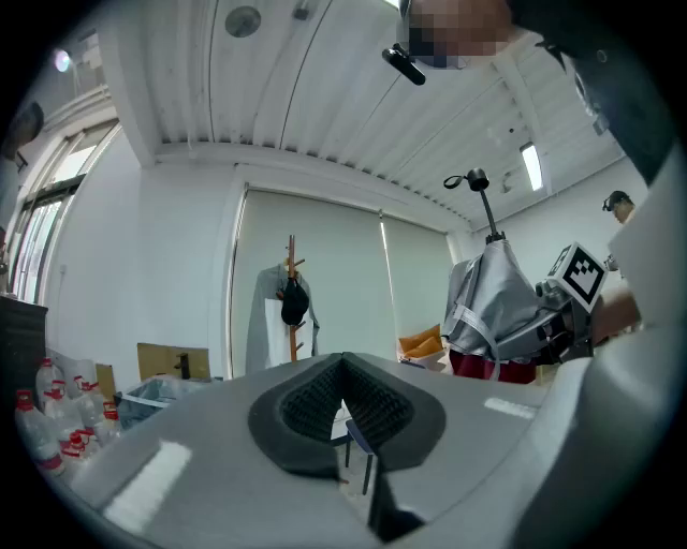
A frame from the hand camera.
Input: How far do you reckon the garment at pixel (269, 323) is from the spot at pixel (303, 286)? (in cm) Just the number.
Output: 37.1
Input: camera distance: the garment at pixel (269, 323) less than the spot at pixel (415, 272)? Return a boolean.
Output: true
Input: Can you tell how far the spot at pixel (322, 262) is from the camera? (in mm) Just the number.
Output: 1663
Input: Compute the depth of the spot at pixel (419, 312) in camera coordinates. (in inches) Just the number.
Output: 83.3
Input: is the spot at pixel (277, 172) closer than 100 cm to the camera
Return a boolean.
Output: false
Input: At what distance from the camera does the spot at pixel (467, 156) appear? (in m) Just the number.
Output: 1.512
